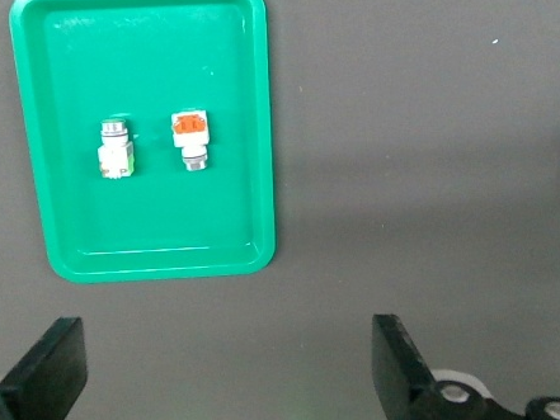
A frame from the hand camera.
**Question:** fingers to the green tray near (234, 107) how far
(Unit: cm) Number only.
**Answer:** 41.6

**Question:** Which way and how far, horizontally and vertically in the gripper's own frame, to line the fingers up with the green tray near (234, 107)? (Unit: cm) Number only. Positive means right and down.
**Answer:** (-2.2, -9.0)

